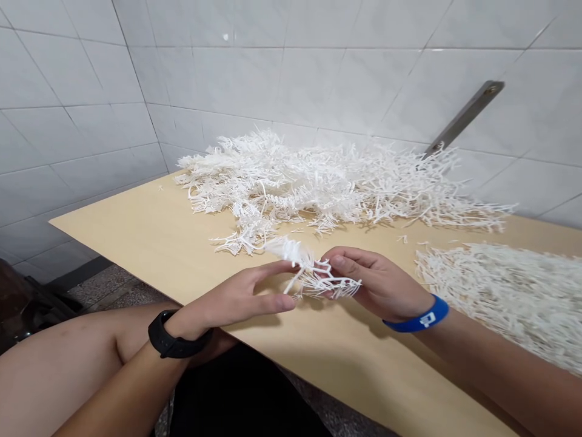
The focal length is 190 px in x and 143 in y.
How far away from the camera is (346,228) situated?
0.434m

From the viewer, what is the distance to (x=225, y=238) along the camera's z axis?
12.43 inches

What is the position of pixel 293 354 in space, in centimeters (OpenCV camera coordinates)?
(0.1, 20.5, 21.9)

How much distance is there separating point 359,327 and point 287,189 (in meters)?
0.332

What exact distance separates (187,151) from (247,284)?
0.906 meters

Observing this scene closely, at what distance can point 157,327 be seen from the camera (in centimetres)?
17.6

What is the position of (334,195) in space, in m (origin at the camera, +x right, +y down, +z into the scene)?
(0.074, -0.054, 0.365)

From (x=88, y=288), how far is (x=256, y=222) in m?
1.213

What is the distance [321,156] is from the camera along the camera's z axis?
501mm

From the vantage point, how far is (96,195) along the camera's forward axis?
696mm

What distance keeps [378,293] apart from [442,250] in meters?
0.294

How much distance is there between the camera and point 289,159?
37.5 centimetres

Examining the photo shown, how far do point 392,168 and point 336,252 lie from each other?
1.081 feet

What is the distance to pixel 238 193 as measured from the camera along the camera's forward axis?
374 millimetres

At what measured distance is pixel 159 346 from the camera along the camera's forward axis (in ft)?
0.532

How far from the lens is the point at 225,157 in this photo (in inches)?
17.39

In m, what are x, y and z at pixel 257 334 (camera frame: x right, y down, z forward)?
(-0.041, 0.187, 0.226)

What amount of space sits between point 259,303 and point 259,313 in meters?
0.014
